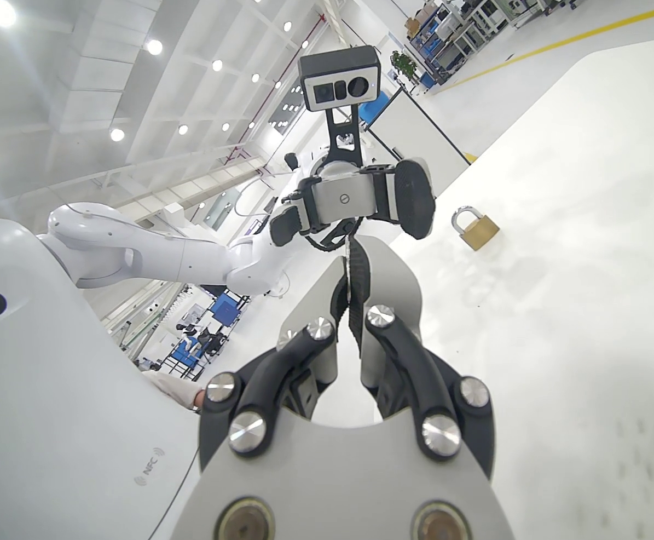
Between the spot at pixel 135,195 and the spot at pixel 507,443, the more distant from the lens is the spot at pixel 135,195.
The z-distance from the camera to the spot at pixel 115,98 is 2.89 m.
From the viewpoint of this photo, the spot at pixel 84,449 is 0.24 m away.
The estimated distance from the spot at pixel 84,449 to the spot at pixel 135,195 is 5.34 m.
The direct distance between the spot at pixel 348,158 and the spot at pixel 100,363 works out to 0.37 m.
